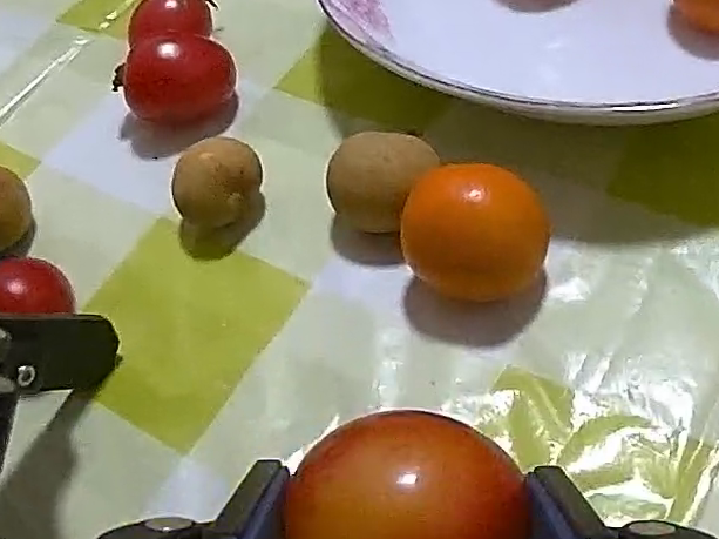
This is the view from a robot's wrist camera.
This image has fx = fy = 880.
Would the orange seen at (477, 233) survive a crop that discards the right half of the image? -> No.
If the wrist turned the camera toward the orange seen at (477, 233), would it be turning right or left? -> Right.
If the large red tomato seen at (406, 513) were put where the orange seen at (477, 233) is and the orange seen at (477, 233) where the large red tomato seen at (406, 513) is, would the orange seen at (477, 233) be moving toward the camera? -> Yes.
